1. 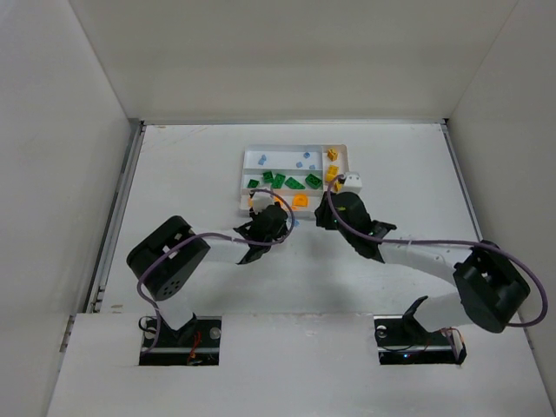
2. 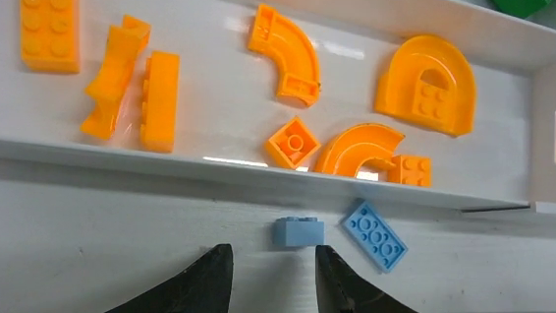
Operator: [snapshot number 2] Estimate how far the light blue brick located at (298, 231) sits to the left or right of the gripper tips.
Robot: For the light blue brick located at (298, 231): 0.8 centimetres to the right.
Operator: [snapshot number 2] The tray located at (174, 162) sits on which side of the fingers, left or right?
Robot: Going by the photo, left.
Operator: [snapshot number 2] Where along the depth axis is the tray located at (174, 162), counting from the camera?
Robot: Roughly 12.0 centimetres.
